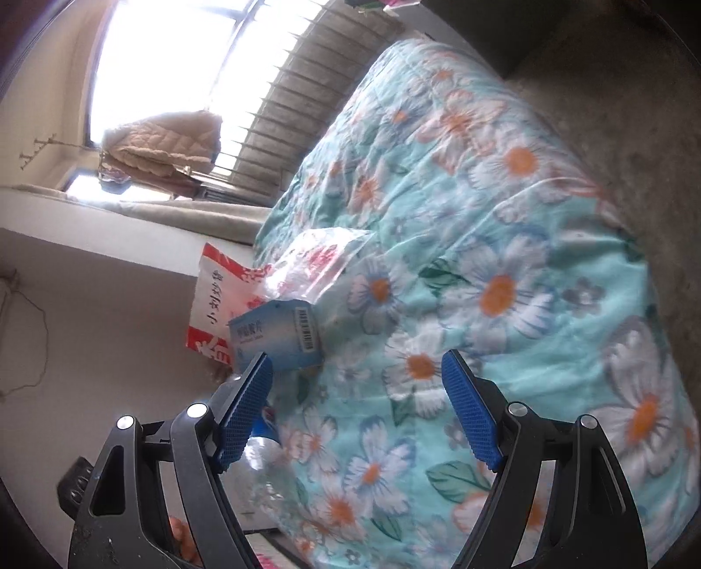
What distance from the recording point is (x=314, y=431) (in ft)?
0.73

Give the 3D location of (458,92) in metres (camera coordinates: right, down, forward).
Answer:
(0.075, -0.147, 0.154)

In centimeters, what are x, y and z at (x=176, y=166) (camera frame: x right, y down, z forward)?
(-124.8, -83.4, 140.6)

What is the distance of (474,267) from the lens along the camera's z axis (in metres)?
0.13

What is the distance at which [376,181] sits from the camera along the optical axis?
22.3cm

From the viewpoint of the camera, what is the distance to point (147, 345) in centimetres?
120.6

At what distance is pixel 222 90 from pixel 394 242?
228.4cm

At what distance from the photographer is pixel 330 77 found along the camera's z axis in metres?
1.63

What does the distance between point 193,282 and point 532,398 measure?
142.3 centimetres

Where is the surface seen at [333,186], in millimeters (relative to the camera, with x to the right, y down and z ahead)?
(-27, -110, 277)

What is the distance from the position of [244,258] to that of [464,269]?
1.45 meters

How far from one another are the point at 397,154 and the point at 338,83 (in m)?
2.12

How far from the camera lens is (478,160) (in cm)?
13.7

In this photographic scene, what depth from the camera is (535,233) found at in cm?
10.4

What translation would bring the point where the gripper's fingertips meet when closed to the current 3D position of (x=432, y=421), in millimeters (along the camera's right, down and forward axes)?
(41, 40, 7)

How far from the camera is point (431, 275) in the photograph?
6.26 inches

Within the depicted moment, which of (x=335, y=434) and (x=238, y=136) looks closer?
(x=335, y=434)

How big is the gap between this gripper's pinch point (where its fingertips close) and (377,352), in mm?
59

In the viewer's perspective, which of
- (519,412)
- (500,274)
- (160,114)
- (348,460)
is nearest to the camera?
(519,412)

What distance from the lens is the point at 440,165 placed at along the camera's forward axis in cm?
16.3

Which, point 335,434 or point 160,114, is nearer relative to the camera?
point 335,434

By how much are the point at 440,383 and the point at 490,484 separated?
6.5 centimetres

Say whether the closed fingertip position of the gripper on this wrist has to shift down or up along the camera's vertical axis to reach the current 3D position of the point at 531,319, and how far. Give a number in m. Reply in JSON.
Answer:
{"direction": "up", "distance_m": 0.022}

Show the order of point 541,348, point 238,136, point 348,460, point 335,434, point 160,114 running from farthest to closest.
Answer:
1. point 238,136
2. point 160,114
3. point 335,434
4. point 348,460
5. point 541,348

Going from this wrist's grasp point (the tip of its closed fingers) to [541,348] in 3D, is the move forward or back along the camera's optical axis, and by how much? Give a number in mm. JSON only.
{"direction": "back", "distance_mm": 34}

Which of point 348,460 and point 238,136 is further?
point 238,136
